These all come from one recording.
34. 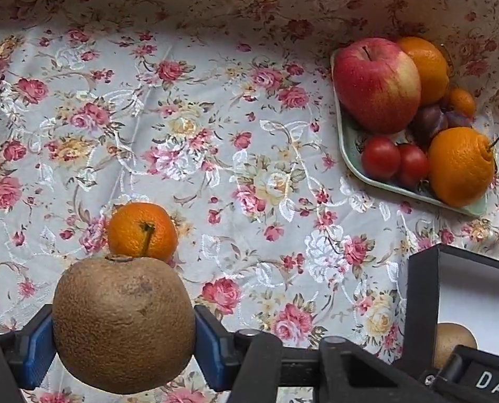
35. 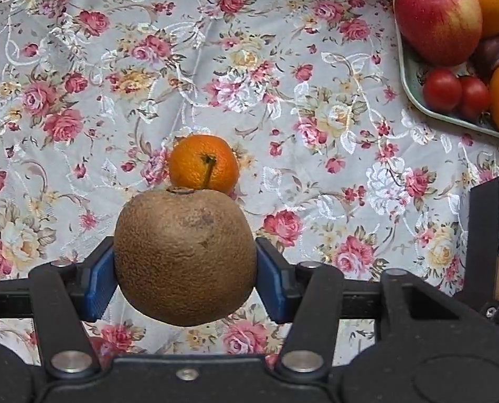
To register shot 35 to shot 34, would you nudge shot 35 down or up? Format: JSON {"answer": "down"}
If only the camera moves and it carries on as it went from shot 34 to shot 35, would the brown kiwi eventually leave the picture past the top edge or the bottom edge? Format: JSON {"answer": "the top edge"}
